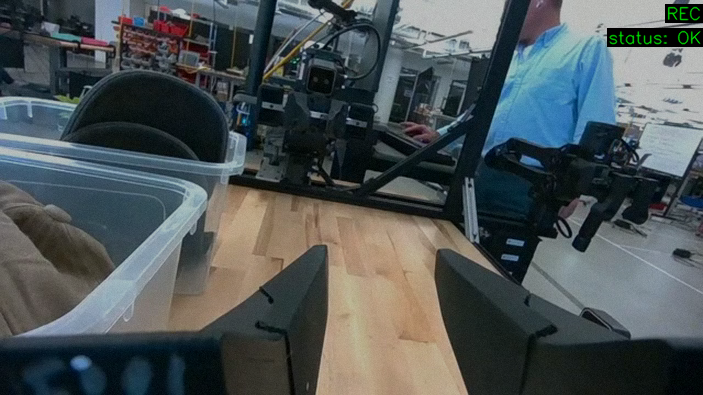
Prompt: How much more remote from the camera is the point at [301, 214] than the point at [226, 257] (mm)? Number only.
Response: 166

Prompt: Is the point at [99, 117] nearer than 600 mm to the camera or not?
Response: Yep.

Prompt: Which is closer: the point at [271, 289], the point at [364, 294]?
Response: point at [271, 289]

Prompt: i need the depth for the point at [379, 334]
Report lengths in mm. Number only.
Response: 367

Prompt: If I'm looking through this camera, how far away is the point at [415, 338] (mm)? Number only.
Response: 375

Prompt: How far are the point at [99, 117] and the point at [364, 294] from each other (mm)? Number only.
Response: 343

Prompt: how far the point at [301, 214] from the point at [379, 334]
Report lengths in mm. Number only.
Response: 269

